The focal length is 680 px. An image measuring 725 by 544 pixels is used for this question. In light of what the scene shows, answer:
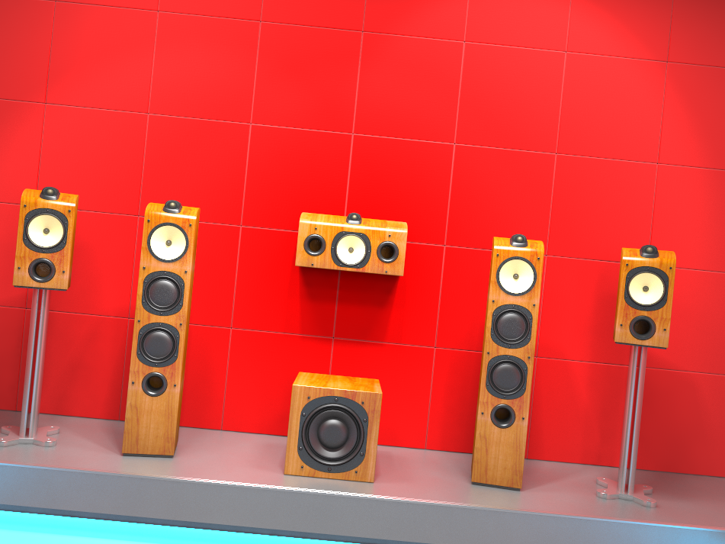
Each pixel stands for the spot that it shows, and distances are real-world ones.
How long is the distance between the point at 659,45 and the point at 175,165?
7.98 ft

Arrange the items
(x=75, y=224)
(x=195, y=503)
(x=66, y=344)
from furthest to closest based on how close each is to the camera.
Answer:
(x=66, y=344)
(x=75, y=224)
(x=195, y=503)

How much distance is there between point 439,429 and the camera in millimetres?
3299

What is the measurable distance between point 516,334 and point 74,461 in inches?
71.3

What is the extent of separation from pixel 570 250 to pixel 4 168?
110 inches

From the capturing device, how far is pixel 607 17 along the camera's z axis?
332 centimetres

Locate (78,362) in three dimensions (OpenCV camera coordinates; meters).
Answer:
(-1.38, 0.44, 3.27)

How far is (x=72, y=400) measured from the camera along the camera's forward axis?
327cm

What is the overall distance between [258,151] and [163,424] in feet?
4.46

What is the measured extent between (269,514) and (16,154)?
6.99 feet

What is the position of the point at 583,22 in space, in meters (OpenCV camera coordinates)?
(1.08, -1.22, 3.32)

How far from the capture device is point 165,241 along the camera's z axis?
9.05 feet

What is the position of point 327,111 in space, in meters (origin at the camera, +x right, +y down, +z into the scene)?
(-0.17, -0.78, 3.30)

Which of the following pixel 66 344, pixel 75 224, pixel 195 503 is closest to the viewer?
pixel 195 503

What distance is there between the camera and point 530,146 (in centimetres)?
331

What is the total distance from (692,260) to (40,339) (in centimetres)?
301

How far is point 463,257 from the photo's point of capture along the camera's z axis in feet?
10.8

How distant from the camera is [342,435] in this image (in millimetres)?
2678

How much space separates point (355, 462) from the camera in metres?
2.68

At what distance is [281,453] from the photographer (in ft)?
9.78

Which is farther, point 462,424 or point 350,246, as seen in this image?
point 462,424

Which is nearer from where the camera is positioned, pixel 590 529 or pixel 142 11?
pixel 590 529
